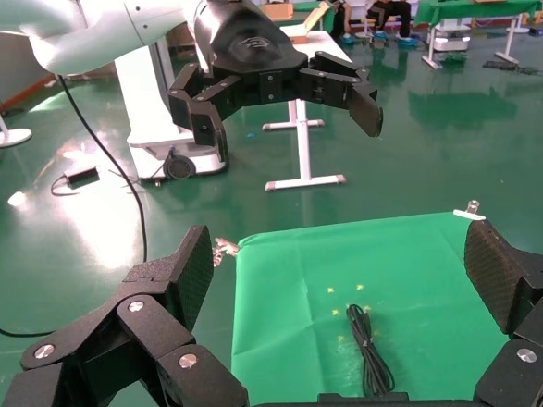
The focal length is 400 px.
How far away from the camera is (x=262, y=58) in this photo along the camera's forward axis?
1.005 ft

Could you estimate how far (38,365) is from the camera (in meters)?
0.09

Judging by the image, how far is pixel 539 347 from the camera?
76mm

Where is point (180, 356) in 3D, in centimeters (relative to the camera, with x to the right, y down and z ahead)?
(-1.8, 3.2, 8.4)

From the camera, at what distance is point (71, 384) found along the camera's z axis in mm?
89

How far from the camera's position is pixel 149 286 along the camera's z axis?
0.11m

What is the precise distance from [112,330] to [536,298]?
0.362 ft

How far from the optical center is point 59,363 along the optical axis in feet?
0.29

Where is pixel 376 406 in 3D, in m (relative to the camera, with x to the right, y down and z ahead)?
(0.018, 0.034, 0.065)

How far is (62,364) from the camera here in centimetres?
8.7

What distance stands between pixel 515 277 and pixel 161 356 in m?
0.10

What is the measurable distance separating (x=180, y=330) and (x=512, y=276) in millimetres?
92

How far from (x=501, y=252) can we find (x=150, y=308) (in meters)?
0.10

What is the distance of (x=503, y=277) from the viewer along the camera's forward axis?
11.4 cm

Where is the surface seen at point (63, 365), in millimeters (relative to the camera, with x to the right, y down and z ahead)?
(-43, 34, 87)

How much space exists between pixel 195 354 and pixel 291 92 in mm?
273

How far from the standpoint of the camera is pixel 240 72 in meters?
0.30
